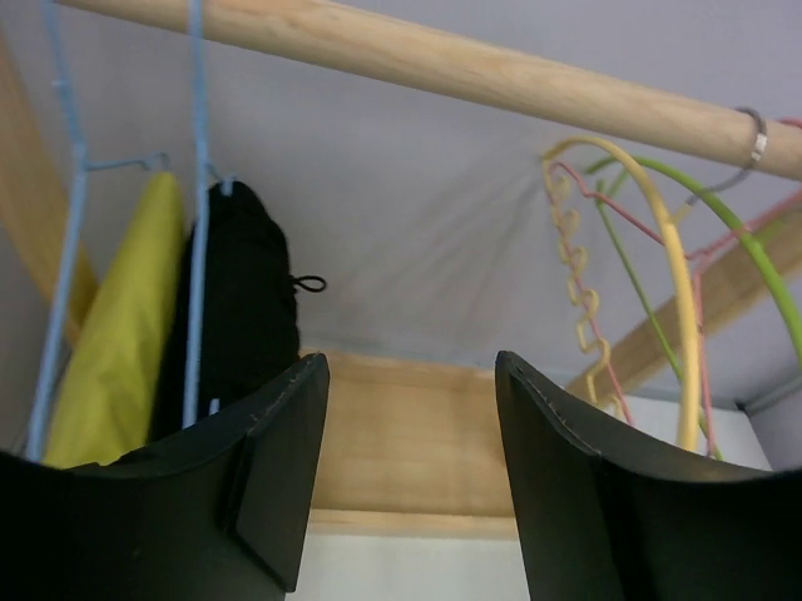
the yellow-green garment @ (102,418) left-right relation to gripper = Left
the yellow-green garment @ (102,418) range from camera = 27.2 cm
